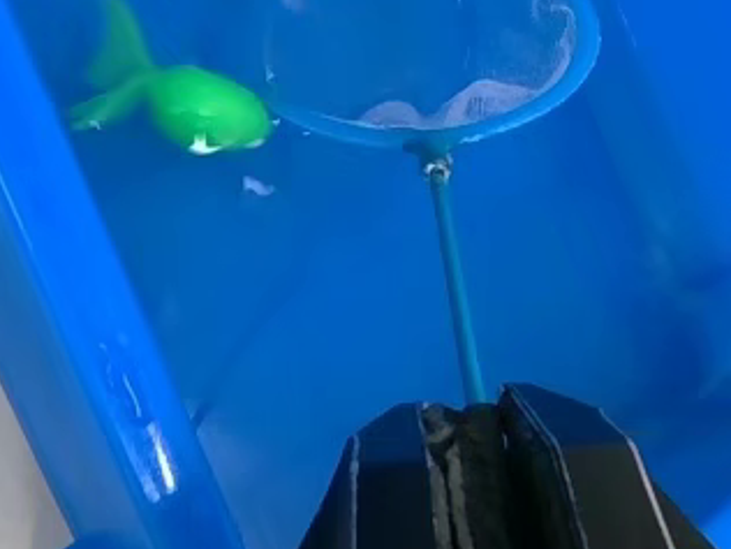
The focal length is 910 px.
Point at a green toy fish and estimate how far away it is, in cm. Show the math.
Pixel: (200, 107)
Edge pixels: (95, 62), (265, 107)
Span in the image = √((265 - 95)² + (107 - 62)²) = 176 px
Physical span ≈ 3.2 cm
Distance = focal length · physical span / span in the image = 910 · 3.2 / 176 = 16.5 cm
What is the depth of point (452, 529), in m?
0.070
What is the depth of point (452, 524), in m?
0.070
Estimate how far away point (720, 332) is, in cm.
24.9
